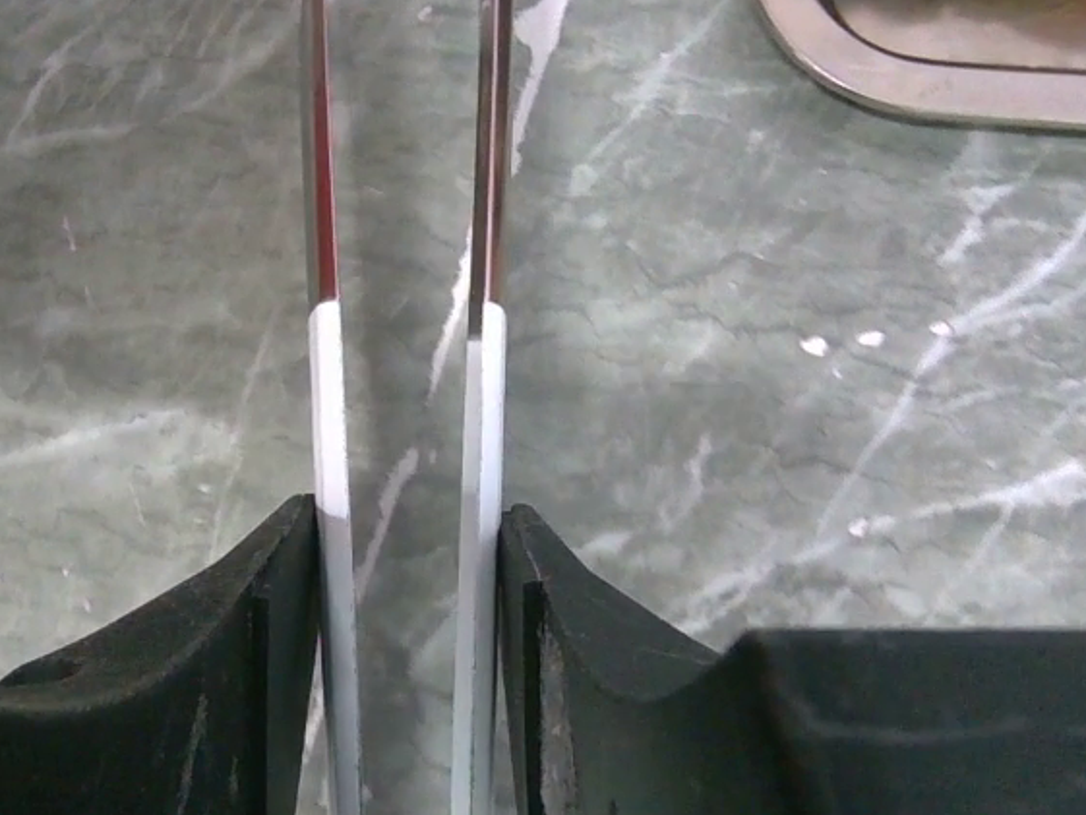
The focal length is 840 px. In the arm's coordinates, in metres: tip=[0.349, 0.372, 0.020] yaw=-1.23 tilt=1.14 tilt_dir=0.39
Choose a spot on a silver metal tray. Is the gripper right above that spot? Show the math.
Silver metal tray: pixel (1048, 78)
Spot straight below the gripper: (420, 536)
Gap right in the picture ≈ 0.122 m
Gap up in the picture ≈ 0.086 m
Picture right, in the arm's axes = (cos(yaw), sin(yaw)) = (cos(-1.23), sin(-1.23)) = (0.334, -0.942)
Picture up, in the arm's axes = (-sin(yaw), cos(yaw)) = (0.942, 0.334)
Move = gap right * picture right + gap up * picture up = 0.122 * (0.334, -0.942) + 0.086 * (0.942, 0.334) = (0.122, -0.086) m
Goal = tip + move = (0.349, 0.372) + (0.122, -0.086) = (0.471, 0.286) m
Length of the move = sqrt(0.122^2 + (-0.086)^2) = 0.149 m
Lined up (within 0.02 m)? 0.149 >= 0.02, so no
